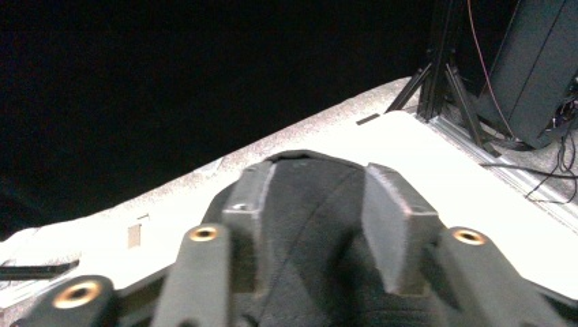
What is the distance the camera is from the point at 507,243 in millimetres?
356

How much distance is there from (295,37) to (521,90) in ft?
2.816

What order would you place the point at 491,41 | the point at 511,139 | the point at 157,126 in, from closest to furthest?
the point at 157,126 → the point at 491,41 → the point at 511,139

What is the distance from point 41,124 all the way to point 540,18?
5.137 ft

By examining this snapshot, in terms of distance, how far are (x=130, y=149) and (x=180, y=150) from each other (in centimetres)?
16.9

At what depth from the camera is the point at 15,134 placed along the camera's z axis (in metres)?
0.853

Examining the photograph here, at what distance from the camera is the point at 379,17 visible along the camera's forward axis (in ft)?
3.519

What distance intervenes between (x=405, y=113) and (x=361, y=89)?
78.7 cm

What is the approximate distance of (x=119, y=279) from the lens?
415 millimetres

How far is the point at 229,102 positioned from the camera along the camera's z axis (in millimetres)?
1065

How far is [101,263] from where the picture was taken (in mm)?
440

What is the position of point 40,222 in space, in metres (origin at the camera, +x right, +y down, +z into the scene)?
(-0.928, 0.219, 1.100)

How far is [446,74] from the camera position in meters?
1.232

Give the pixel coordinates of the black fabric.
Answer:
[321, 273]

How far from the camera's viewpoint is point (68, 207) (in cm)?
109.8

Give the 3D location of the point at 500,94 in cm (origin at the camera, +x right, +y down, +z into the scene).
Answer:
(84.2, -27.6, 115.8)

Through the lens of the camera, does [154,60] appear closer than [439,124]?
Yes
